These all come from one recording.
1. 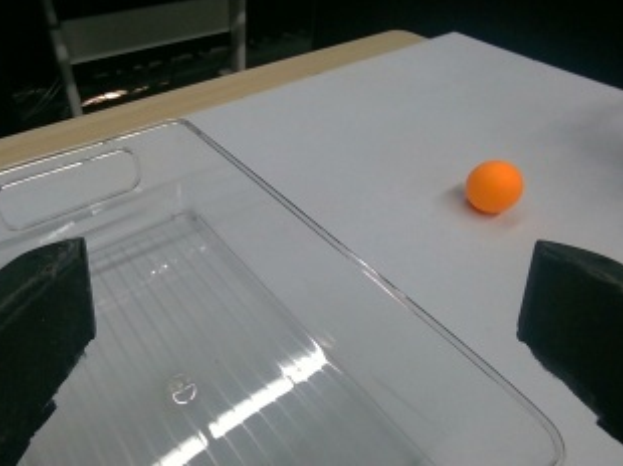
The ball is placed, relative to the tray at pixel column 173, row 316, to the right in this shot.
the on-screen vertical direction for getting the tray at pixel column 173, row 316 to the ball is up
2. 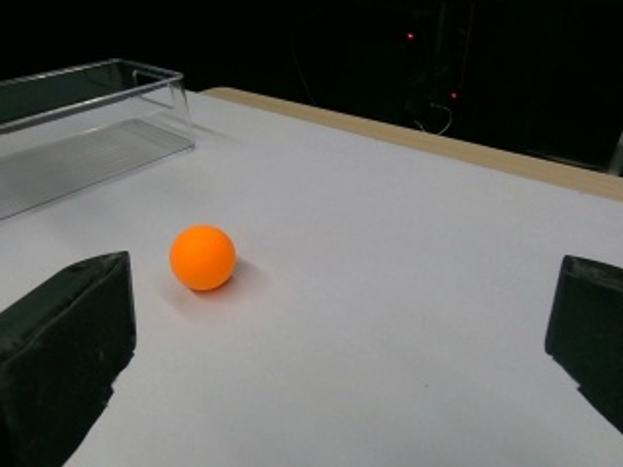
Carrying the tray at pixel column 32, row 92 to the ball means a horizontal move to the right in the frame.
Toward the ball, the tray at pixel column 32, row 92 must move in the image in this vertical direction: down.
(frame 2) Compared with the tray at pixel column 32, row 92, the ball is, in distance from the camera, closer.
